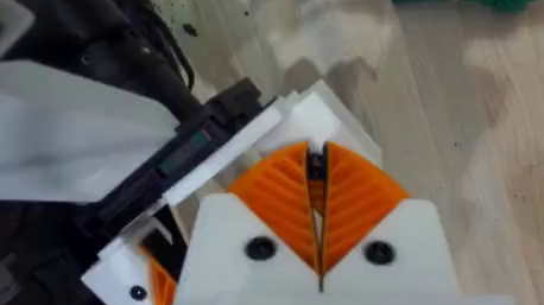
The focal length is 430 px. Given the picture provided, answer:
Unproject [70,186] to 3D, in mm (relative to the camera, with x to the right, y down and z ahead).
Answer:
(-85, 14, 193)

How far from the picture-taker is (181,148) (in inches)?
7.82

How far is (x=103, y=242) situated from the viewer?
0.787 feet

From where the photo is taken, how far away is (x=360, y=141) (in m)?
0.20

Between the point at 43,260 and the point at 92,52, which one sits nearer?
the point at 92,52

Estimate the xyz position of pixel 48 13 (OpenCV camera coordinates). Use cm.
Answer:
(-10.1, -6.3, 20.4)

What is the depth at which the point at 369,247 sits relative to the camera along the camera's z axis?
0.411 feet

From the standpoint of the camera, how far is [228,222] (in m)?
0.14

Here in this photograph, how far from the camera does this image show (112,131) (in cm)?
17.7

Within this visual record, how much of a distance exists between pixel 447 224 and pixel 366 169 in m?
0.25

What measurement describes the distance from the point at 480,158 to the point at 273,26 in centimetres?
20.6

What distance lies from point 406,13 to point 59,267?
61.56 inches

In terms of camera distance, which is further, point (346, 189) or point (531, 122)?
point (531, 122)

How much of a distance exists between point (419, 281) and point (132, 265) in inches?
7.06

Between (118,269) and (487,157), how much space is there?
0.29m

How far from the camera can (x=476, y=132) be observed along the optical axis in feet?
1.13

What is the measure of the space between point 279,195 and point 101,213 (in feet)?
0.35

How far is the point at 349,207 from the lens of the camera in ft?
0.49

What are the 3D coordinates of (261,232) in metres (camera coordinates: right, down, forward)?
(-0.003, 0.024, 0.134)

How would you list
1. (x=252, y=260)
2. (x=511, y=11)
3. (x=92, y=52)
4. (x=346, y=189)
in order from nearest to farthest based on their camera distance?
1. (x=252, y=260)
2. (x=346, y=189)
3. (x=92, y=52)
4. (x=511, y=11)

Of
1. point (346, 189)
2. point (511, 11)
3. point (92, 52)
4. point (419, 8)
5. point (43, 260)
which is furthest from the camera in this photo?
point (43, 260)

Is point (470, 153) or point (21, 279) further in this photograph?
point (21, 279)

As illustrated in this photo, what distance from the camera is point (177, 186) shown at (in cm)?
20.7
